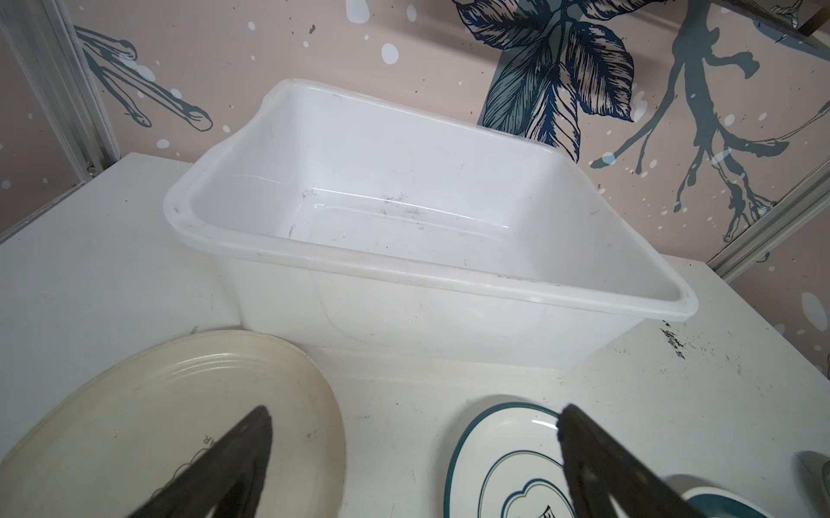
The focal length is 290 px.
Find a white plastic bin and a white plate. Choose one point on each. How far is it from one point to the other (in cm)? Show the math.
White plastic bin: pixel (396, 229), depth ≈ 45.1 cm
White plate: pixel (125, 434), depth ≈ 20.6 cm
Gap in the image plane ≈ 23.5 cm
Depth gap = 45.1 - 20.6 = 24.5 cm
Distance = √(gap in the image plane² + depth gap²) = √(23.5² + 24.5²) = 33.9 cm
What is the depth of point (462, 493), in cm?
23.3
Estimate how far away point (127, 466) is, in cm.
19.6
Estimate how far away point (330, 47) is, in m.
0.386
